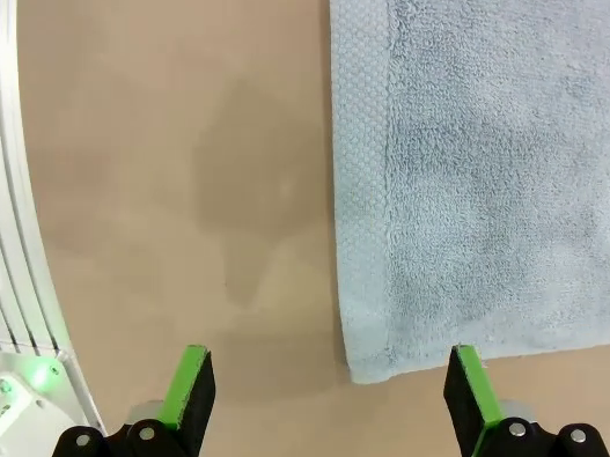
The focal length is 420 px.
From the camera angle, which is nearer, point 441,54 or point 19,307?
point 441,54

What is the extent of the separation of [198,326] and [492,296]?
123mm

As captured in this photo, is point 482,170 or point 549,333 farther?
point 549,333

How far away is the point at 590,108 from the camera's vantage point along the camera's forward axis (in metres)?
0.131

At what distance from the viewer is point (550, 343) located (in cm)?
16.7

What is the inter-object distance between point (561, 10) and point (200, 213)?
6.12 inches

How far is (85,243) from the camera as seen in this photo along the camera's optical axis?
0.158 meters

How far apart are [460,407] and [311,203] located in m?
0.085

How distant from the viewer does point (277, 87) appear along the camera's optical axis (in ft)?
0.446

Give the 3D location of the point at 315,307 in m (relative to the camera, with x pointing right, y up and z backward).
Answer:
(0.004, -0.031, -0.164)

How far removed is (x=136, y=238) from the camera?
156mm

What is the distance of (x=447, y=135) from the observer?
139 mm

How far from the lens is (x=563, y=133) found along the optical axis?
0.135 meters

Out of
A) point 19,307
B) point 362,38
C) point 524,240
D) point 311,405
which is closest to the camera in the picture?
point 362,38

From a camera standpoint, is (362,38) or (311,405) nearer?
(362,38)

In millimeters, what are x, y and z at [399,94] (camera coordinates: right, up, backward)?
(32, 46, -135)

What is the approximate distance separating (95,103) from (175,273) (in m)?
0.073

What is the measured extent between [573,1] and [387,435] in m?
0.210

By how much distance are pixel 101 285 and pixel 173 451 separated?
103mm

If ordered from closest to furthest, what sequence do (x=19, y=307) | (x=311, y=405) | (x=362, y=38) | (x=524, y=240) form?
1. (x=362, y=38)
2. (x=524, y=240)
3. (x=311, y=405)
4. (x=19, y=307)

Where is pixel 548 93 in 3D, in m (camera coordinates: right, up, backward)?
(0.088, 0.051, -0.131)

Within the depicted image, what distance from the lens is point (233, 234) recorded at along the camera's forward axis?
155 millimetres

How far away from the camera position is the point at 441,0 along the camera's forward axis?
0.123 m
